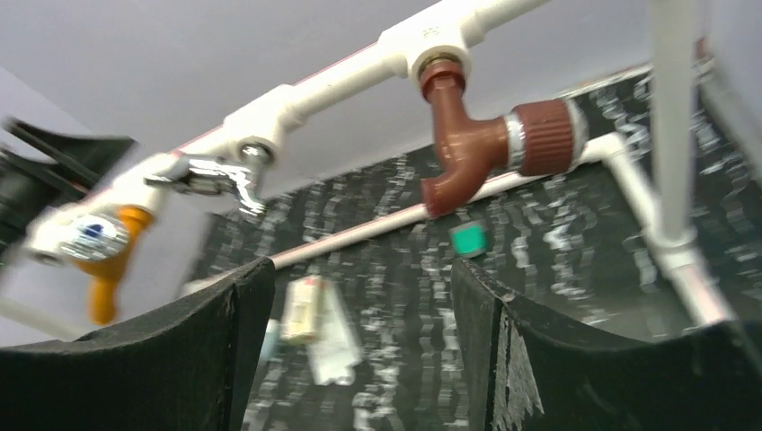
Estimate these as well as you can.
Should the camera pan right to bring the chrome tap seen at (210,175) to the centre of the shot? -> no
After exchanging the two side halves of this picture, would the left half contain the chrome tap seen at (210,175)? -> no
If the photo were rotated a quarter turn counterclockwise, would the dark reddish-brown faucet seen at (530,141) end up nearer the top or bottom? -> top
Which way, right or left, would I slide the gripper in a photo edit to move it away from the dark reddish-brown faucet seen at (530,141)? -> left
